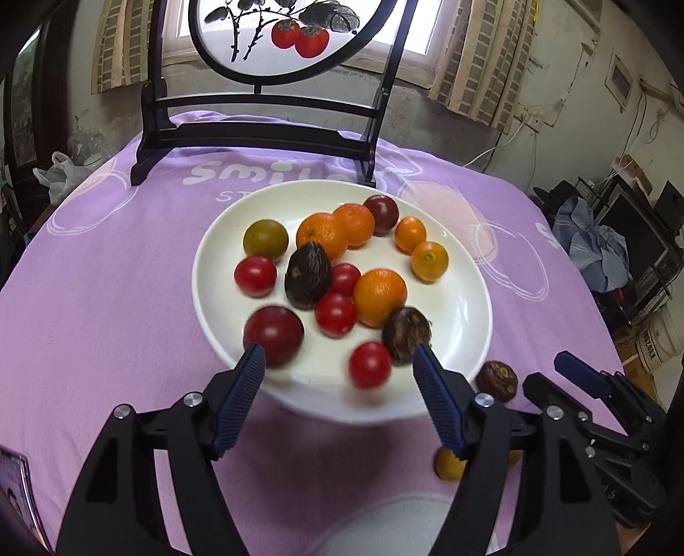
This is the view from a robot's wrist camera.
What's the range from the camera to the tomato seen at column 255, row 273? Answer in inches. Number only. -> 7.3
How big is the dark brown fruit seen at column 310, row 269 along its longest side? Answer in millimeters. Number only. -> 49
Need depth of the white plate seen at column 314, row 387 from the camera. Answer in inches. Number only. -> 6.4
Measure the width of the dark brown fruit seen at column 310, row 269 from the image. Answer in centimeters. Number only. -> 3.5
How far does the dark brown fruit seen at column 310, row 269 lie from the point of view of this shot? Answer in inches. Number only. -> 7.2
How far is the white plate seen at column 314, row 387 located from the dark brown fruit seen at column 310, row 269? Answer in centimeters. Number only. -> 8.1
